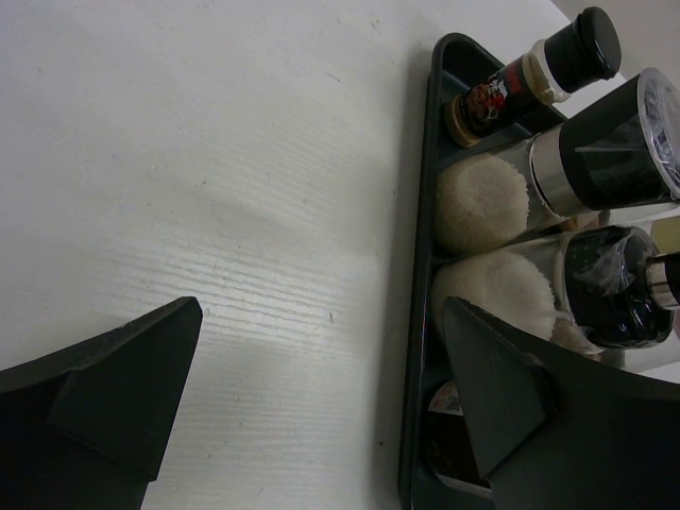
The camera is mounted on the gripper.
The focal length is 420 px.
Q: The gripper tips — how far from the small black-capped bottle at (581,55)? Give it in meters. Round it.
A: 0.21 meters
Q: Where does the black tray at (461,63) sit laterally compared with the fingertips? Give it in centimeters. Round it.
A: right 11 centimeters
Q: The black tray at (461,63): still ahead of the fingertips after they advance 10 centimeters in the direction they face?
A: yep
